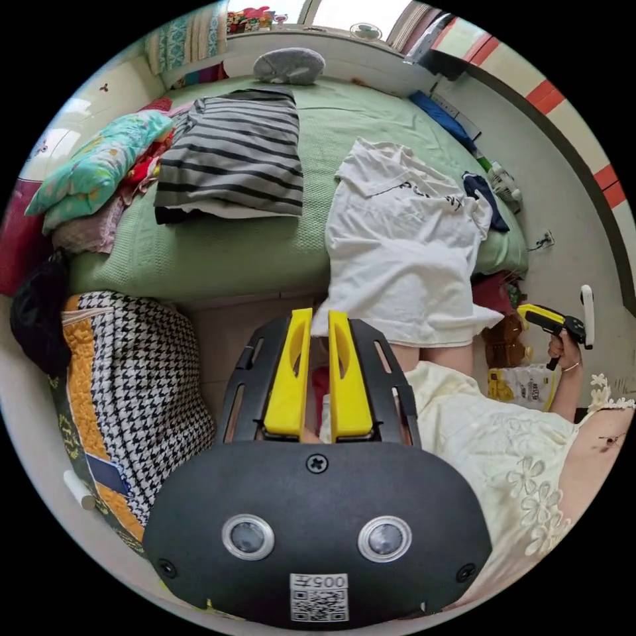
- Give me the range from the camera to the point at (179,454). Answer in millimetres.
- The depth is 315 mm.
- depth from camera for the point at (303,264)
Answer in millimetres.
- I'd say 349 mm.
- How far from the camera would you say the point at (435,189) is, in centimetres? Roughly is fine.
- It's 40 cm away.
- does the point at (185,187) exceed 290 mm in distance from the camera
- No
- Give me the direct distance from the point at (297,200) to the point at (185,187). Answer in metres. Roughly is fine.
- Roughly 0.19 m.
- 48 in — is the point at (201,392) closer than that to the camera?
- Yes
